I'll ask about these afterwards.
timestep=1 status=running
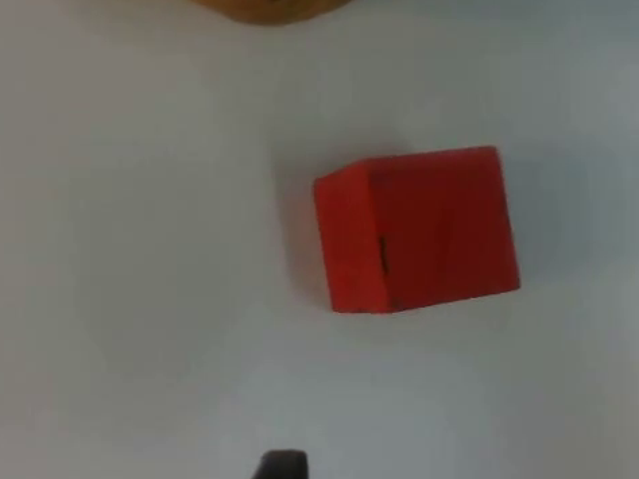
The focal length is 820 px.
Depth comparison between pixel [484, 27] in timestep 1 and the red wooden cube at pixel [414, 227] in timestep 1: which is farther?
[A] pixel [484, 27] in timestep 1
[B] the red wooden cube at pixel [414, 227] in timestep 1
A
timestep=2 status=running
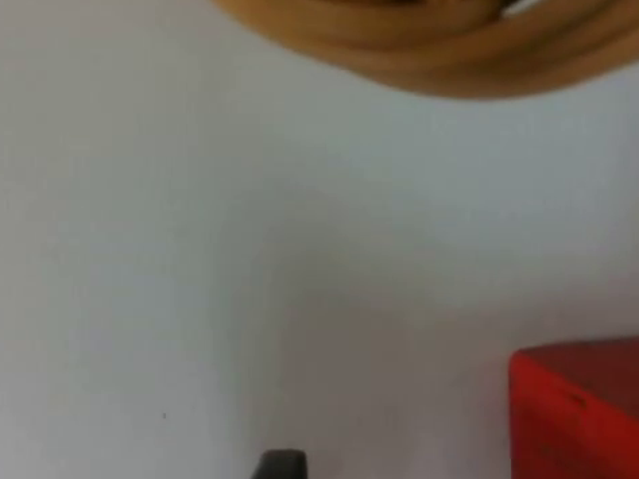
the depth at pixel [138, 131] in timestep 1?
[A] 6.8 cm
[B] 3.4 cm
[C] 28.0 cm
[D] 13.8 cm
C
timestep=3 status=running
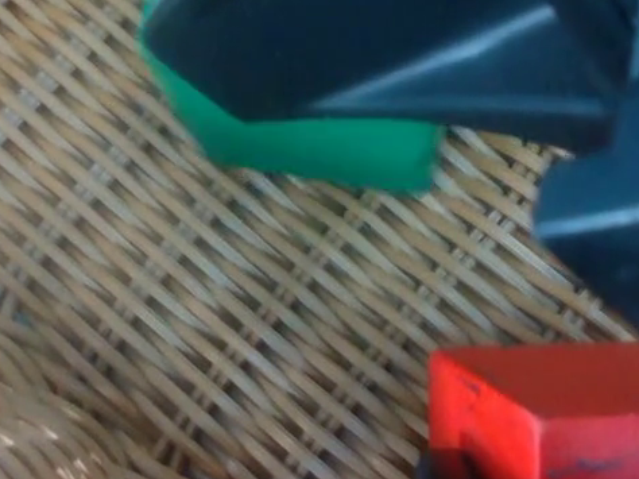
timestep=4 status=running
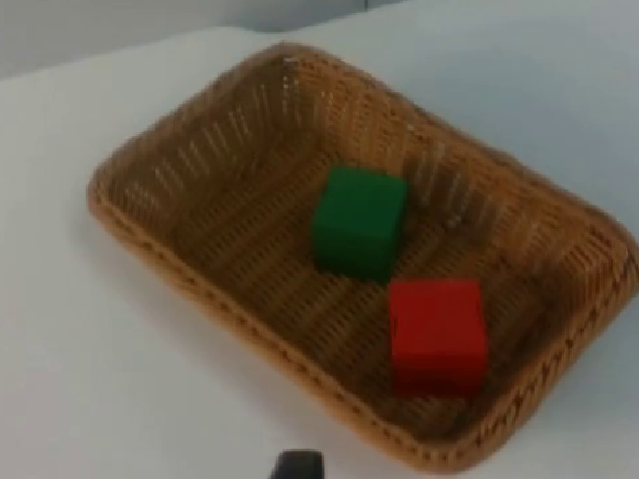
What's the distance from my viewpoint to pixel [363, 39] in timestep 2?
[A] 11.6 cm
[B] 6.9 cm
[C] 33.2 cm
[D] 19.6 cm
B
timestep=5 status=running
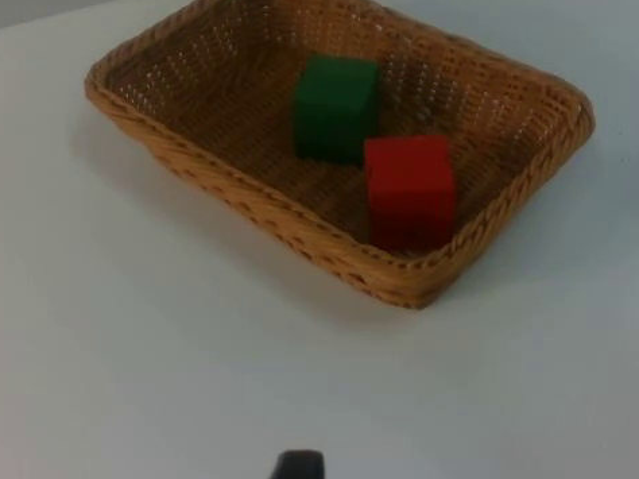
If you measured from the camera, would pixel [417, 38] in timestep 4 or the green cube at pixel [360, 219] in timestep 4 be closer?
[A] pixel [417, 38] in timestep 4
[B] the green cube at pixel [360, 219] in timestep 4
B
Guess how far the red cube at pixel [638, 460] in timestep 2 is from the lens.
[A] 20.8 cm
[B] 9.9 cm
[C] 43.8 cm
B
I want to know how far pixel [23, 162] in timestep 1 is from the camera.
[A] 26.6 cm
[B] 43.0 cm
A
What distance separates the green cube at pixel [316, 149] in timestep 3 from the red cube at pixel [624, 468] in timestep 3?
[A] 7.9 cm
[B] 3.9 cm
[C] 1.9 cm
A
